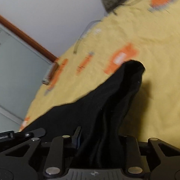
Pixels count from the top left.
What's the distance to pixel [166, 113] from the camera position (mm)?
It's 132 mm away.

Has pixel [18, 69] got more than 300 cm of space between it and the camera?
no

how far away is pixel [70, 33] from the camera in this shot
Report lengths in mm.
I'd say 1228 mm.

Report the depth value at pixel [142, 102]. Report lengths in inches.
About 6.6 in.

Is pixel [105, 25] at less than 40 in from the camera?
yes

